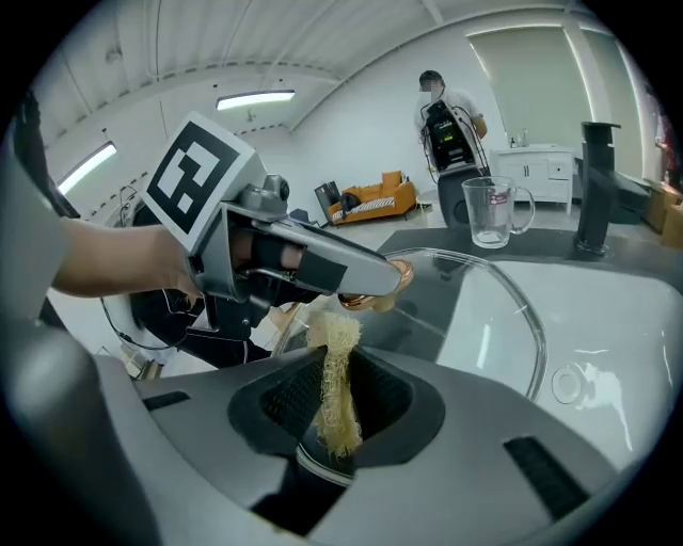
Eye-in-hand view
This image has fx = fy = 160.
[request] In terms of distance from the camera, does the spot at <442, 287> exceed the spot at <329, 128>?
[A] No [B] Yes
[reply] [A] No
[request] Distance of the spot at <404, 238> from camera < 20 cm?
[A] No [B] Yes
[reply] [A] No
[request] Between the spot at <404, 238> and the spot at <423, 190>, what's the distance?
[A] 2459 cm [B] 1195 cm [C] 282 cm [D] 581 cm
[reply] [C] 282 cm
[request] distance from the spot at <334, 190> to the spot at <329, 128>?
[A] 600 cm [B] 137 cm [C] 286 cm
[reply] [B] 137 cm
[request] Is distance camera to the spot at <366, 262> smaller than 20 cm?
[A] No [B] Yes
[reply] [B] Yes
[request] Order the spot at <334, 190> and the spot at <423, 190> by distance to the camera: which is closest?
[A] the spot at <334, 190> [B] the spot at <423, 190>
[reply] [B] the spot at <423, 190>
